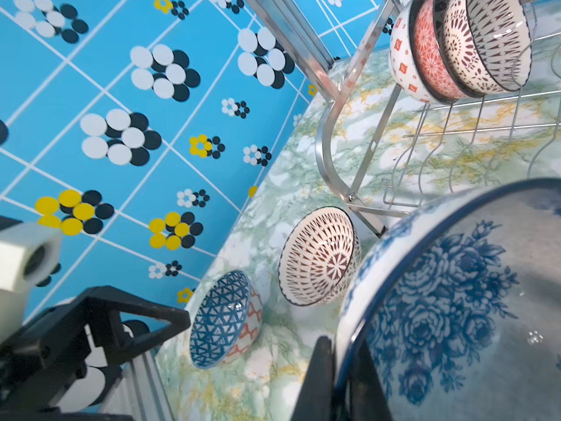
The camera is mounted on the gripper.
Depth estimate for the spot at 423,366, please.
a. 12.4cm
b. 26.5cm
a. 12.4cm

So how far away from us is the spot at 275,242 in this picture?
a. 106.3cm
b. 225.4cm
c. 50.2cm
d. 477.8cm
c. 50.2cm

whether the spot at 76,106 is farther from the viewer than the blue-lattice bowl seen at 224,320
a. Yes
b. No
a. Yes

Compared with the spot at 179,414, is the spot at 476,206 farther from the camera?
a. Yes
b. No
b. No

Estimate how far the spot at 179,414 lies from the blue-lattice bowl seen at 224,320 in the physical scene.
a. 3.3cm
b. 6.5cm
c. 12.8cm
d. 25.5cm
c. 12.8cm

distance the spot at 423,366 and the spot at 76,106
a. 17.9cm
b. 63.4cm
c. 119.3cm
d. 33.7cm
b. 63.4cm

